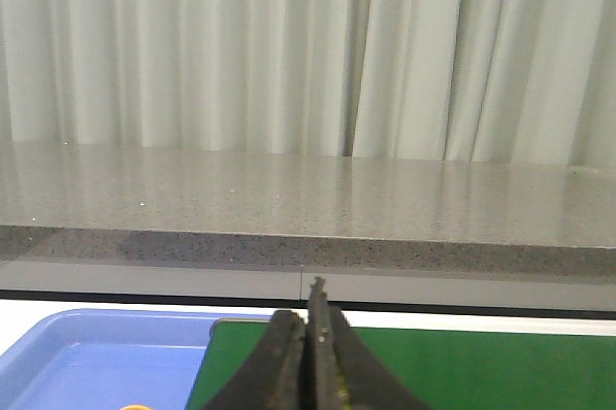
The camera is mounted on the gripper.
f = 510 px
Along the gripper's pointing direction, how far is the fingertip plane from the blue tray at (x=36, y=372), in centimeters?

29.7

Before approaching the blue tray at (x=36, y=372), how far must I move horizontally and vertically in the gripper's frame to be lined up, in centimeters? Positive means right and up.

(-24.0, -21.6)

